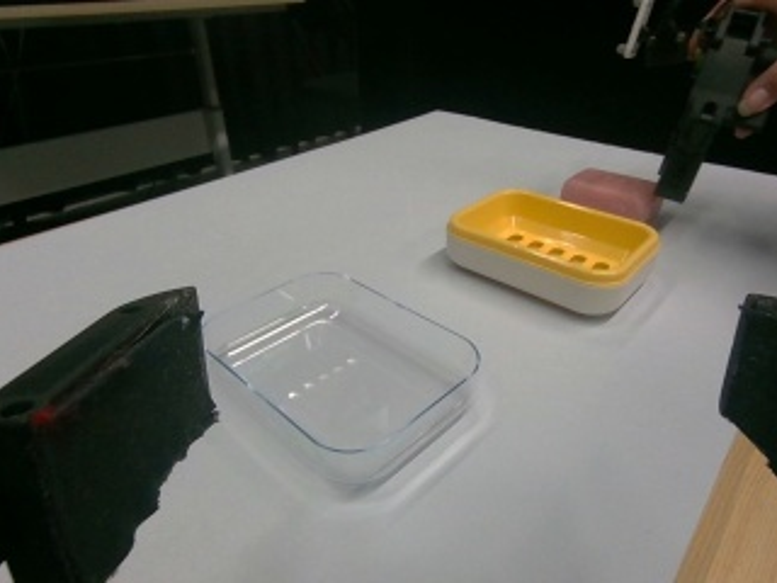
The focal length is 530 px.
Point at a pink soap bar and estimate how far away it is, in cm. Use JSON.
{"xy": [613, 193], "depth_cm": 43.3}
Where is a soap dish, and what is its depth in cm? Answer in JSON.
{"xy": [355, 370], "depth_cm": 29.1}
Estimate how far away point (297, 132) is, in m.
2.408
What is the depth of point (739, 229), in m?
0.444
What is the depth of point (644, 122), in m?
0.801
